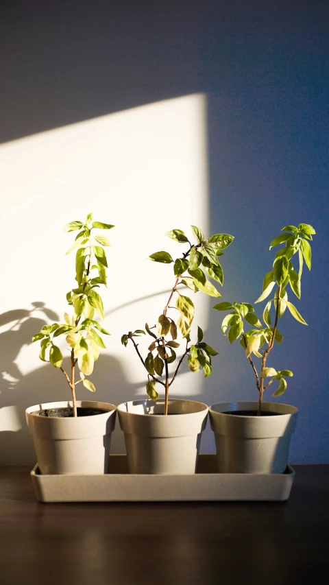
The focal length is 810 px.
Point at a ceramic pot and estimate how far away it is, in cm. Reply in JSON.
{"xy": [162, 435], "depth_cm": 108.3}
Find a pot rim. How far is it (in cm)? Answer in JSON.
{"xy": [158, 402], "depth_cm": 118.6}
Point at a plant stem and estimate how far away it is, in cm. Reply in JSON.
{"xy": [268, 350], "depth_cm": 114.0}
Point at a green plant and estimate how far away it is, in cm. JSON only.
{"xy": [80, 308], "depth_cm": 111.0}
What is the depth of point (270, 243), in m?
1.28
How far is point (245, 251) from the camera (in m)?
1.27
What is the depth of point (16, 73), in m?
1.26
